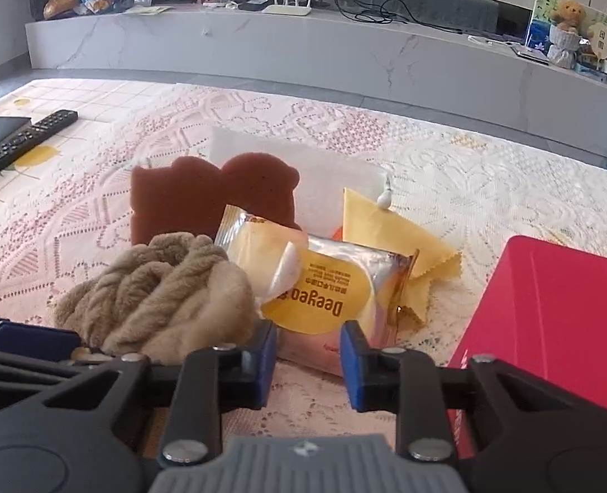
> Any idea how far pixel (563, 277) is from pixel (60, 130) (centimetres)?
approx. 54.4 cm
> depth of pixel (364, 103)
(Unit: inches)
approx. 62.3 in
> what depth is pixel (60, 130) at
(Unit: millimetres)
approx. 457 mm
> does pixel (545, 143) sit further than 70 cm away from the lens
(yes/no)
yes
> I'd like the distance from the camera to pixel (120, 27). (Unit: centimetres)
approx. 174.6 cm
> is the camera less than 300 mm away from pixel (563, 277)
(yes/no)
yes
